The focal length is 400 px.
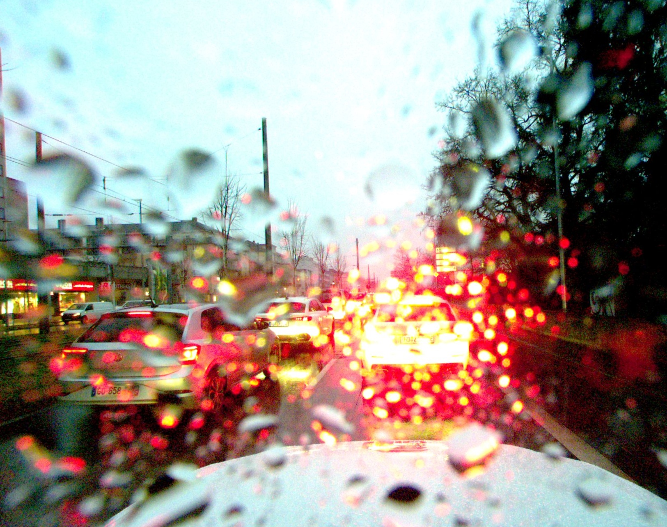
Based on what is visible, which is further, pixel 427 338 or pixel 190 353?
pixel 427 338

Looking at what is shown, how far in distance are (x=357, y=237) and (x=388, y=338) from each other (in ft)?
183

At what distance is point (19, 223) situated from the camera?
69.7 meters

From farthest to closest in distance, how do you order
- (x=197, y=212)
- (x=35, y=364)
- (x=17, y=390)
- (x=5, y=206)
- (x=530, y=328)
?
1. (x=5, y=206)
2. (x=197, y=212)
3. (x=530, y=328)
4. (x=35, y=364)
5. (x=17, y=390)

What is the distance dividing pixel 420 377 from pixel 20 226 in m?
80.5

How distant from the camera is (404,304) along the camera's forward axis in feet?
20.3

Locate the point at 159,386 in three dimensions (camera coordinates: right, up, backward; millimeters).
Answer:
(-1891, -1365, -4666)

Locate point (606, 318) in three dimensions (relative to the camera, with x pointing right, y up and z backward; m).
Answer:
(5.87, -1.15, -7.77)

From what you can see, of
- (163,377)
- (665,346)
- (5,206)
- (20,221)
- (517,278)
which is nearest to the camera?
(163,377)

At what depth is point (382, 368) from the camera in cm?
603

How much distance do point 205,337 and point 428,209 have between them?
105ft

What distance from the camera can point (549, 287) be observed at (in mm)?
14371

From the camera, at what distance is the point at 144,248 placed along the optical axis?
33.9m

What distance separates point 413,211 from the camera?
1391 inches

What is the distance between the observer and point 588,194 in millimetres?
11674

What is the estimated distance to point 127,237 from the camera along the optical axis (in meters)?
34.3

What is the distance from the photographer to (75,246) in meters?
34.7

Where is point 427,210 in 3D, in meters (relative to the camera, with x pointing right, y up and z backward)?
(7.30, 3.98, -30.09)

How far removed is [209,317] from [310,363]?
5.64 meters

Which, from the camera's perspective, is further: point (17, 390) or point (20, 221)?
point (20, 221)

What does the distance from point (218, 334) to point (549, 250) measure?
12485mm

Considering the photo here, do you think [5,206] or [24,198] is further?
[24,198]

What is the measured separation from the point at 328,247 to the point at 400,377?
29299 mm
